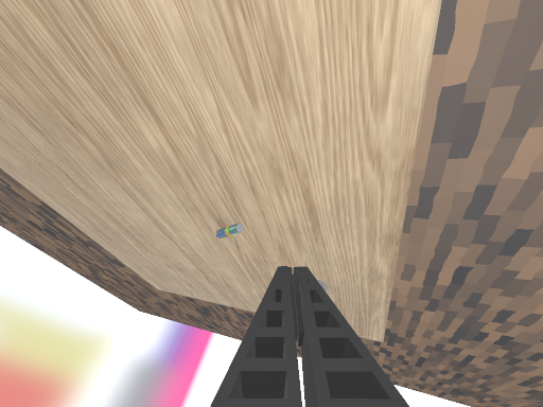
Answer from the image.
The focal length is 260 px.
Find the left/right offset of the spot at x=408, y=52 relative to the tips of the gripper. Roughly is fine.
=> right: 8 centimetres
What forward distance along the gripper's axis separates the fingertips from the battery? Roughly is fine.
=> 21 centimetres
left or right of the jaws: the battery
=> left
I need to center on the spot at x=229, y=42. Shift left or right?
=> left
